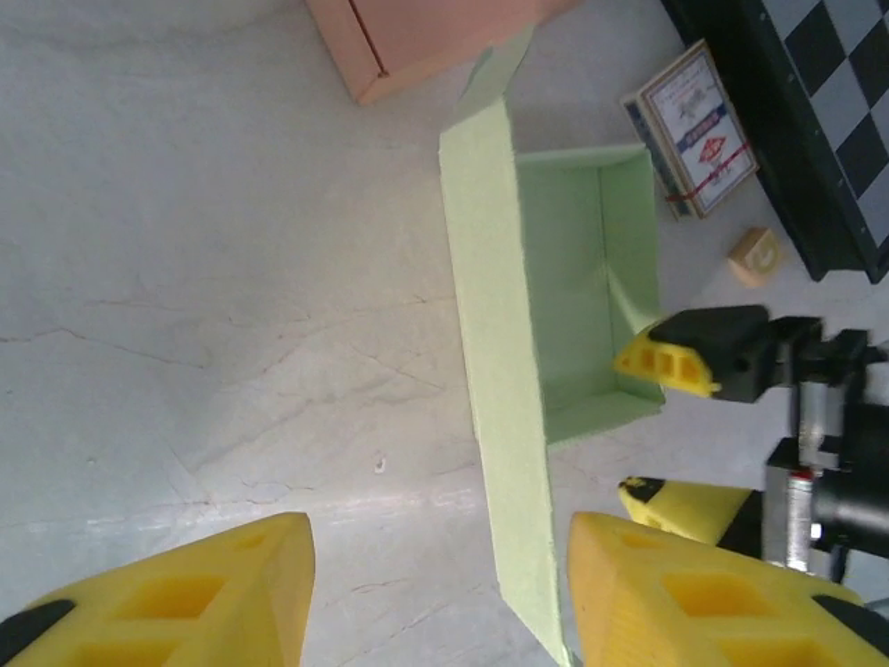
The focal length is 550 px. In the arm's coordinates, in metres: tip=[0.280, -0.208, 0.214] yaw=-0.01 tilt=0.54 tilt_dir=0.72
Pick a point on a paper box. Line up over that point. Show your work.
Paper box: pixel (550, 229)
Where the gripper would land: (277, 369)
Error right in the picture ≈ 0.153 m
Error up in the picture ≈ 0.071 m
Picture right, in the arm's axes = (cos(yaw), sin(yaw)) = (cos(-0.01), sin(-0.01)) = (1.000, -0.010)
Picture up, in the arm's axes = (-sin(yaw), cos(yaw)) = (0.010, 1.000)
Move = error right × picture right + error up × picture up = 0.153 × (1.000, -0.010) + 0.071 × (0.010, 1.000) = (0.154, 0.069) m
New position = tip + move = (0.280, -0.208) + (0.154, 0.069) = (0.434, -0.139) m
Distance to move = √(0.154² + 0.069²) = 0.169 m
Already lined up (within 0.02 m)? 0.169 ≥ 0.02, so no
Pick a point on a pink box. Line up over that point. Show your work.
Pink box: pixel (386, 45)
Where the gripper would land: (277, 369)
Error right in the picture ≈ 0.043 m
Error up in the picture ≈ 0.141 m
Picture right, in the arm's axes = (cos(yaw), sin(yaw)) = (cos(-0.01), sin(-0.01)) = (1.000, -0.010)
Picture up, in the arm's axes = (-sin(yaw), cos(yaw)) = (0.010, 1.000)
Move = error right × picture right + error up × picture up = 0.043 × (1.000, -0.010) + 0.141 × (0.010, 1.000) = (0.044, 0.141) m
New position = tip + move = (0.280, -0.208) + (0.044, 0.141) = (0.324, -0.067) m
Distance to move = √(0.044² + 0.141²) = 0.148 m
Already lined up (within 0.02 m)? 0.148 ≥ 0.02, so no
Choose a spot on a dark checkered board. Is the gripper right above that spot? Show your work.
Dark checkered board: pixel (835, 40)
Where the gripper would land: (277, 369)
Error right in the picture ≈ 0.323 m
Error up in the picture ≈ 0.183 m
Picture right, in the arm's axes = (cos(yaw), sin(yaw)) = (cos(-0.01), sin(-0.01)) = (1.000, -0.010)
Picture up, in the arm's axes = (-sin(yaw), cos(yaw)) = (0.010, 1.000)
Move = error right × picture right + error up × picture up = 0.323 × (1.000, -0.010) + 0.183 × (0.010, 1.000) = (0.325, 0.180) m
New position = tip + move = (0.280, -0.208) + (0.325, 0.180) = (0.605, -0.028) m
Distance to move = √(0.325² + 0.180²) = 0.372 m
Lined up (within 0.02 m)? 0.372 ≥ 0.02, so no
